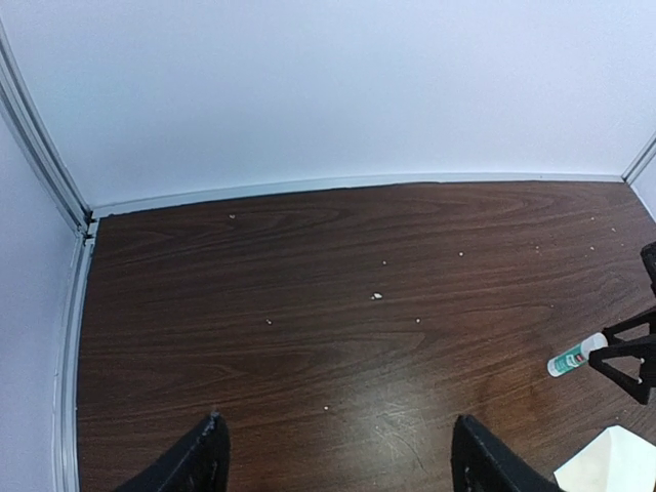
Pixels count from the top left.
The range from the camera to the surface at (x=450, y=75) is 15.6 inches.
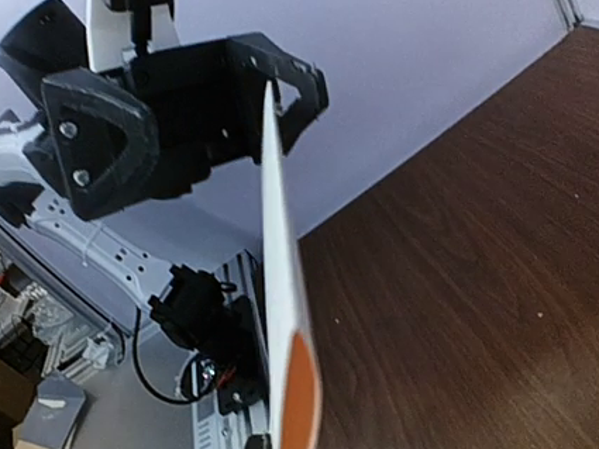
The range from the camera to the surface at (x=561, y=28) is 28.7 inches.
